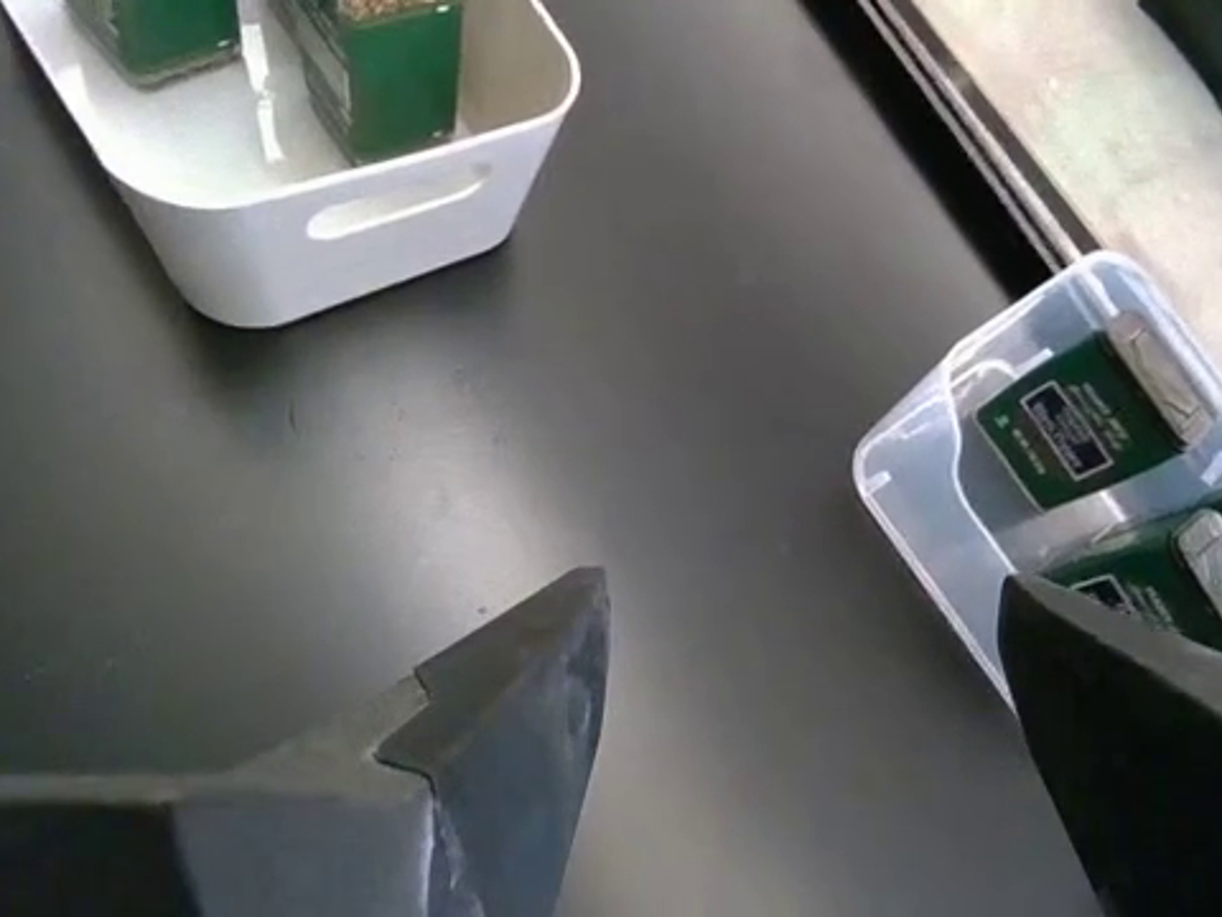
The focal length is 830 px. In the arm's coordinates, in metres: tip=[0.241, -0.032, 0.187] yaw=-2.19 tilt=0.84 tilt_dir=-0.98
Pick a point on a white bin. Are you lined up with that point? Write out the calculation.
White bin: at (283, 230)
Spot straight below the gripper: (543, 734)
Error right in the picture ≈ -0.099 m
Error up in the picture ≈ 0.127 m
Picture right, in the arm's axes = (cos(yaw), sin(yaw)) = (cos(-2.19), sin(-2.19)) = (-0.580, -0.814)
Picture up, in the arm's axes = (-sin(yaw), cos(yaw)) = (0.814, -0.580)
Move = error right · picture right + error up · picture up = -0.099 · (-0.580, -0.814) + 0.127 · (0.814, -0.580) = (0.161, 0.007) m
Goal = tip + move = (0.241, -0.032) + (0.161, 0.007) = (0.402, -0.025) m
Length of the move = √(0.161² + 0.007²) = 0.161 m
Lined up (within 0.02 m)? 0.161 ≥ 0.02, so no
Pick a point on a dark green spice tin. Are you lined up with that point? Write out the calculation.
Dark green spice tin: at (1106, 411)
Spot straight below the gripper: (543, 734)
Error right in the picture ≈ 0.199 m
Error up in the picture ≈ 0.125 m
Picture right, in the arm's axes = (cos(yaw), sin(yaw)) = (cos(-2.19), sin(-2.19)) = (-0.580, -0.814)
Picture up, in the arm's axes = (-sin(yaw), cos(yaw)) = (0.814, -0.580)
Move = error right · picture right + error up · picture up = 0.199 · (-0.580, -0.814) + 0.125 · (0.814, -0.580) = (-0.014, -0.234) m
Goal = tip + move = (0.241, -0.032) + (-0.014, -0.234) = (0.227, -0.266) m
Length of the move = √((-0.014)² + (-0.234)²) = 0.234 m
Lined up (within 0.02 m)? 0.234 ≥ 0.02, so no
